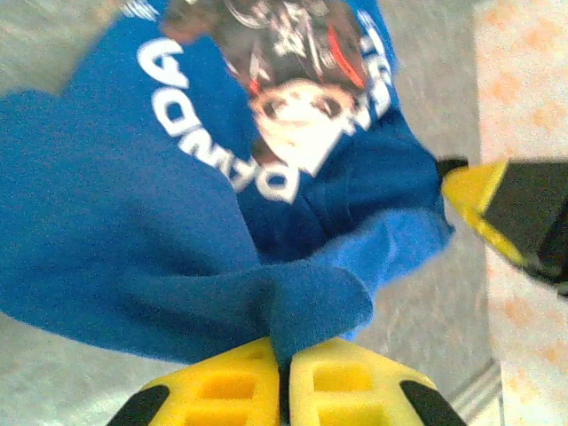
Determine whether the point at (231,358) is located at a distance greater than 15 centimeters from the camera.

no

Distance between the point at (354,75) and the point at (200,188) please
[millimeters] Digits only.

167

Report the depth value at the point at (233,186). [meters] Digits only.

0.243

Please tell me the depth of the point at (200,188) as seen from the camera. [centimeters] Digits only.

20.9

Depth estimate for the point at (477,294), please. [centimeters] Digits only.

61.7

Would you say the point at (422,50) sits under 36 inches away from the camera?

yes

